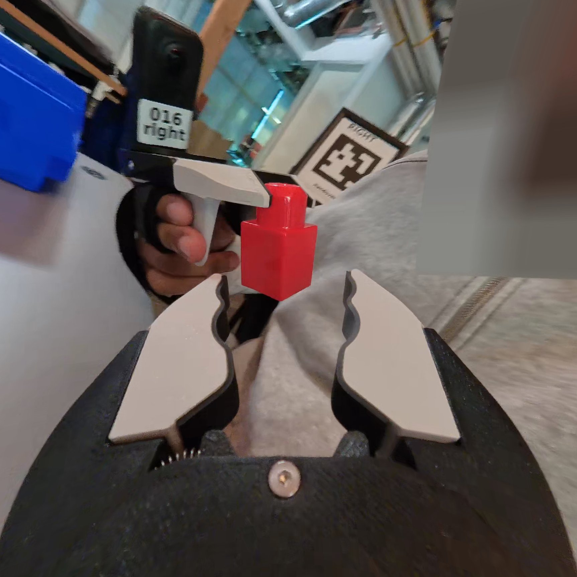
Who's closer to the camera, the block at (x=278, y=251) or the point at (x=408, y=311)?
point at (x=408, y=311)
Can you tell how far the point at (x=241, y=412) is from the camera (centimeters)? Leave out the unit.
25.2
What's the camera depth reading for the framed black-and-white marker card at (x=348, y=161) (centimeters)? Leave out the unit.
81.5
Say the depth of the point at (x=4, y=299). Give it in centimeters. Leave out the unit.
18.1
